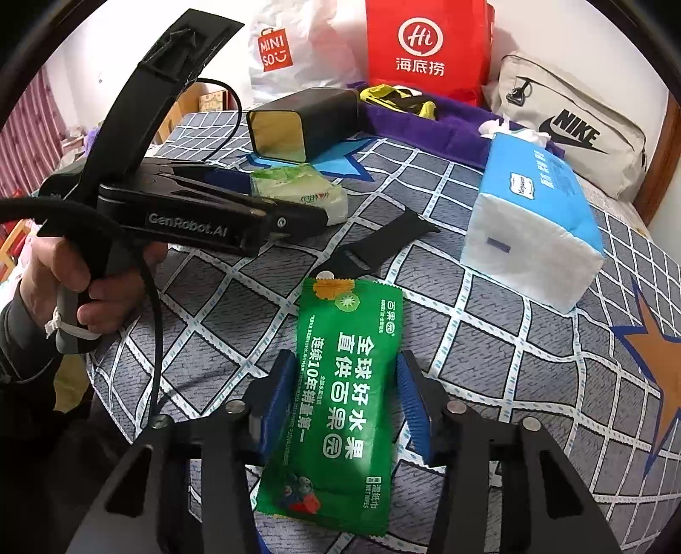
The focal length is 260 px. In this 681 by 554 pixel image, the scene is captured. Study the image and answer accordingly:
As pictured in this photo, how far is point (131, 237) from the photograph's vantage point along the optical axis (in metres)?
0.080

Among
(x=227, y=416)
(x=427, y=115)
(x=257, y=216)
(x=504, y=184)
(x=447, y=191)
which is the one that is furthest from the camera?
(x=427, y=115)

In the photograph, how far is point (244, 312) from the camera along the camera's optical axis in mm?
139

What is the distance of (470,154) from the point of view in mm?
234

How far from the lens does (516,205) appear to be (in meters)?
0.110

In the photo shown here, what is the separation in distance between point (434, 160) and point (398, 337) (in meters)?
0.221

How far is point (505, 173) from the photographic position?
0.427ft

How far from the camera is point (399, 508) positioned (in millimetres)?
77

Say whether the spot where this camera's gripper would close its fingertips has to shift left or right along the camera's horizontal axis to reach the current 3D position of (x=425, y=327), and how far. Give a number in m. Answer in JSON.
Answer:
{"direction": "right", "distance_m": 0.041}

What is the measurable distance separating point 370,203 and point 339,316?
0.350 ft

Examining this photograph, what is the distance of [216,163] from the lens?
264mm

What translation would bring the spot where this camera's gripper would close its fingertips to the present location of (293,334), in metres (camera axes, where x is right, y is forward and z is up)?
(-0.028, 0.002, 0.013)

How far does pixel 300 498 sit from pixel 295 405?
42 mm

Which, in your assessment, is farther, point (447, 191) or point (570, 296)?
point (447, 191)

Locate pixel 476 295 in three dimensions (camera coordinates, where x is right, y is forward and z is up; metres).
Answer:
(0.078, 0.142, -0.004)

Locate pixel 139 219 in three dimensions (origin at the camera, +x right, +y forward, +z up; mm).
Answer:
(-83, 78, 28)

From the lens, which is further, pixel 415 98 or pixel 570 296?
pixel 415 98

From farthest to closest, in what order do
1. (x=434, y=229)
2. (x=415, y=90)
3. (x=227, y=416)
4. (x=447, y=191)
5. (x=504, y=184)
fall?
(x=415, y=90) → (x=447, y=191) → (x=434, y=229) → (x=504, y=184) → (x=227, y=416)

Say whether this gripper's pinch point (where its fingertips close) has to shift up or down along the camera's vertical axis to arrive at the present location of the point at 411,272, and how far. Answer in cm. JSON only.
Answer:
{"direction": "up", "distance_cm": 4.6}

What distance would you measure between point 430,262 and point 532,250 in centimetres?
6.5

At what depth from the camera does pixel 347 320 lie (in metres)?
0.127

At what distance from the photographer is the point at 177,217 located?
8.6 centimetres

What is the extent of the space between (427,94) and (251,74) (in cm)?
39.5

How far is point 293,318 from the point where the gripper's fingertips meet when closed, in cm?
3.7

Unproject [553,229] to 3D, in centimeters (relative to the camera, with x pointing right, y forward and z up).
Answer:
(11.0, 10.4, 3.1)

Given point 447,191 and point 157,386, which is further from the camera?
point 447,191

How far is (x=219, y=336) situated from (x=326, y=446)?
8.1 centimetres
